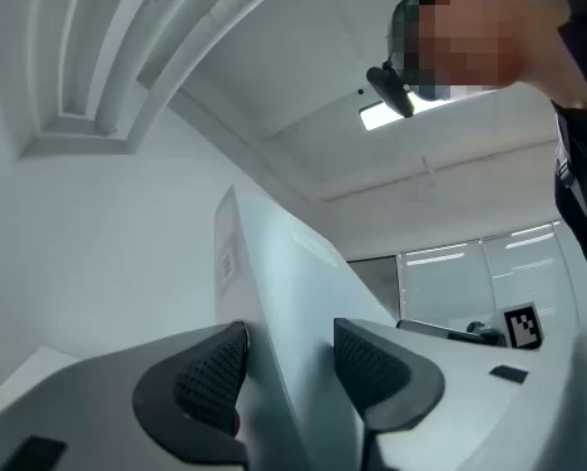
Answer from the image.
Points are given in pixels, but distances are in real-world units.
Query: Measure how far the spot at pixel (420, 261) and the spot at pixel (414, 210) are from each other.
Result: The distance is about 2.2 feet.
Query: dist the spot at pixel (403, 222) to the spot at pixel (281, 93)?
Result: Just about 6.7 feet.
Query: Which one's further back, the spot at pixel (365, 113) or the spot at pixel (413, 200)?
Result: That would be the spot at pixel (413, 200).
